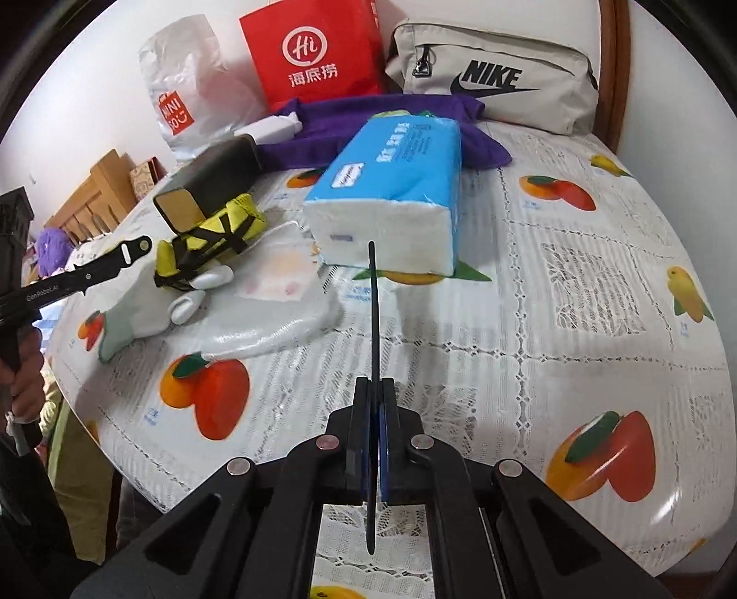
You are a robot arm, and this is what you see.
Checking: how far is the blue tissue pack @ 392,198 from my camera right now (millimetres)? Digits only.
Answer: 142
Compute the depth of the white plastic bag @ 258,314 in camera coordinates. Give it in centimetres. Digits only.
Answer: 18.2
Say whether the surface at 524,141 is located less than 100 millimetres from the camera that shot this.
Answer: no
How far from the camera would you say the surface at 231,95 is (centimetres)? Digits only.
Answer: 38.0
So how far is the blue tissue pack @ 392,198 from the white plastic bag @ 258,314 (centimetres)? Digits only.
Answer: 11.5
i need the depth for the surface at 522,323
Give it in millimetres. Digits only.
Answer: 149
